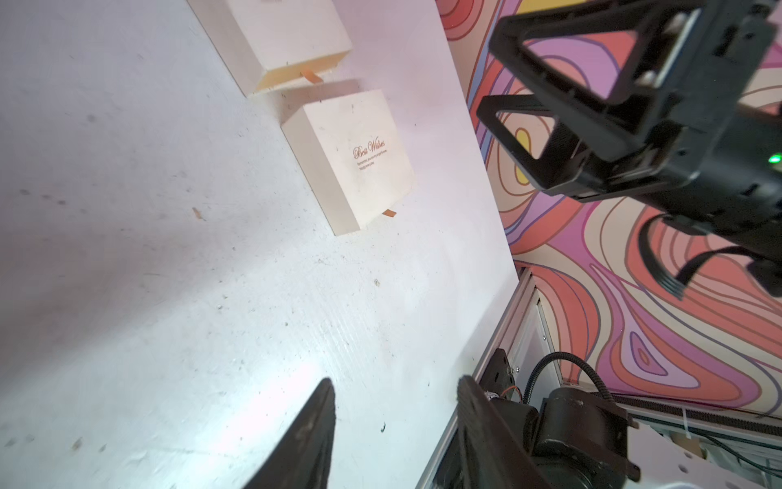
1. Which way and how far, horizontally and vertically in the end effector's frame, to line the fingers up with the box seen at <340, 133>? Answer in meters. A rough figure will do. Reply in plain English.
The alignment correction needed for the box seen at <340, 133> in the gripper's frame is 0.04 m to the left and 0.06 m up.
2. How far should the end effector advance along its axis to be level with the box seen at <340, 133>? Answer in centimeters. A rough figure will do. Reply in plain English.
The box seen at <340, 133> lies ahead of the gripper tips, along the gripper axis, by 16 cm.
